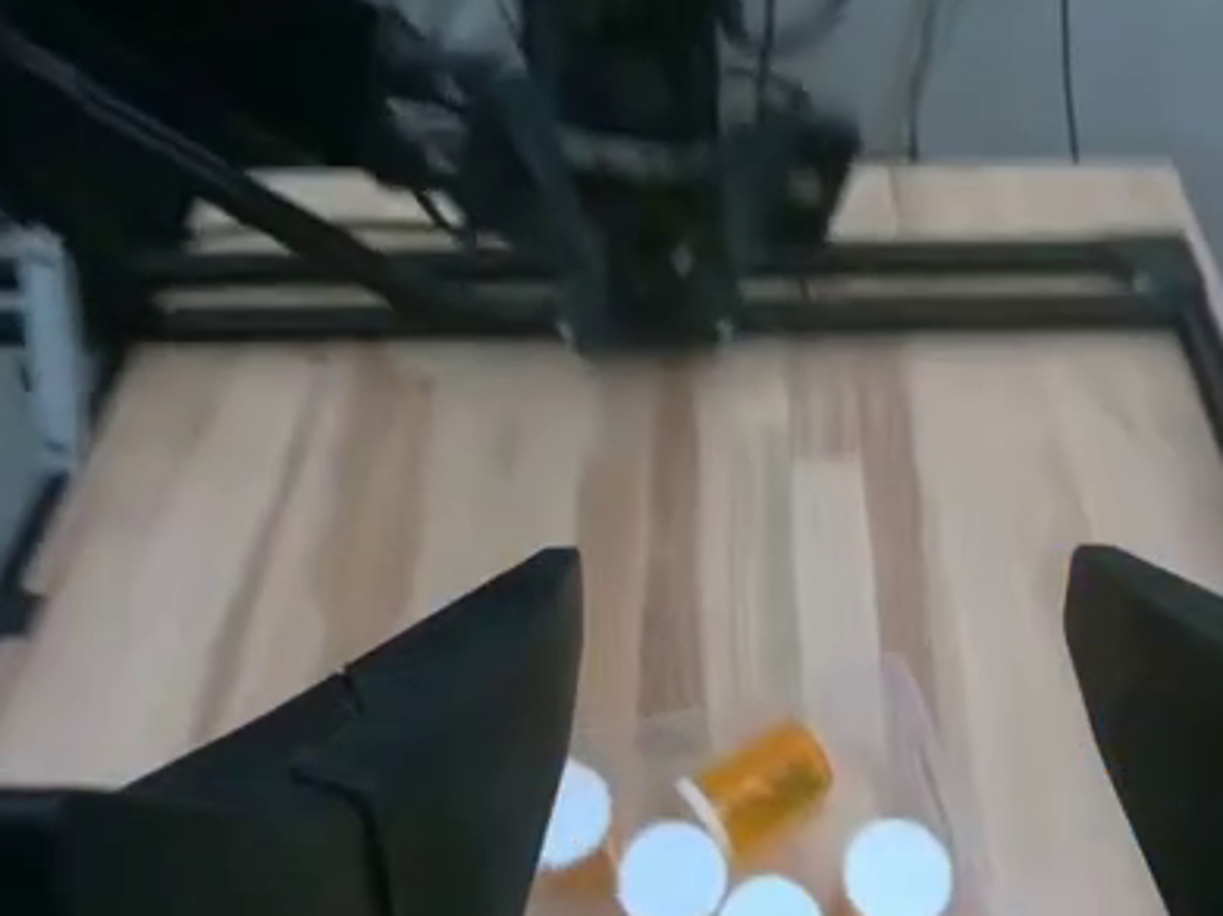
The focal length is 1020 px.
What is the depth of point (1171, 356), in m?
0.664
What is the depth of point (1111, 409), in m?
0.638
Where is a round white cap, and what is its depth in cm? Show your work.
Location: (898, 861)
Endpoints: (845, 876), (951, 876)
Apparent size = 951 - 845 = 106 px
Actual size ≈ 4.3 cm
Distance from the camera = focal length × actual size / apparent size = 1020 × 4.3 / 106 = 41.4 cm
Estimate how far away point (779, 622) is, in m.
0.554
